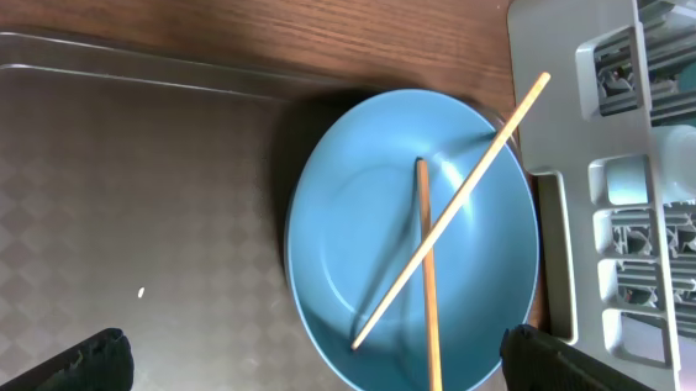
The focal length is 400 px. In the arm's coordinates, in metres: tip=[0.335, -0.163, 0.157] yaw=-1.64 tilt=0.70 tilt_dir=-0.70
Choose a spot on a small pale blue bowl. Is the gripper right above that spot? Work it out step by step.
Small pale blue bowl: at (353, 230)
Going straight down, the gripper lands at: (192, 284)
Offset right in the image ≈ 0.109 m
Offset up in the image ≈ 0.035 m
Image right, in the arm's axes = (cos(yaw), sin(yaw)) = (cos(-1.64), sin(-1.64)) = (-0.069, -0.998)
Image up, in the arm's axes = (-sin(yaw), cos(yaw)) = (0.998, -0.069)
Move = offset right * image right + offset up * image up = 0.109 * (-0.069, -0.998) + 0.035 * (0.998, -0.069) = (0.027, -0.111) m
Goal = tip + move = (0.335, -0.163) + (0.027, -0.111) = (0.362, -0.274) m
Length of the move = sqrt(0.027^2 + (-0.111)^2) = 0.114 m
Lined up (within 0.02 m)? 0.114 >= 0.02, so no
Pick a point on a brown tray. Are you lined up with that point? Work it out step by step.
Brown tray: at (111, 157)
Going straight down, the gripper lands at: (192, 284)
Offset right in the image ≈ -0.048 m
Offset up in the image ≈ 0.073 m
Image right, in the arm's axes = (cos(yaw), sin(yaw)) = (cos(-1.64), sin(-1.64)) = (-0.069, -0.998)
Image up, in the arm's axes = (-sin(yaw), cos(yaw)) = (0.998, -0.069)
Move = offset right * image right + offset up * image up = -0.048 * (-0.069, -0.998) + 0.073 * (0.998, -0.069) = (0.076, 0.043) m
Goal = tip + move = (0.335, -0.163) + (0.076, 0.043) = (0.411, -0.120) m
Length of the move = sqrt(0.076^2 + 0.043^2) = 0.087 m
Lined up (within 0.02 m)? 0.087 >= 0.02, so no
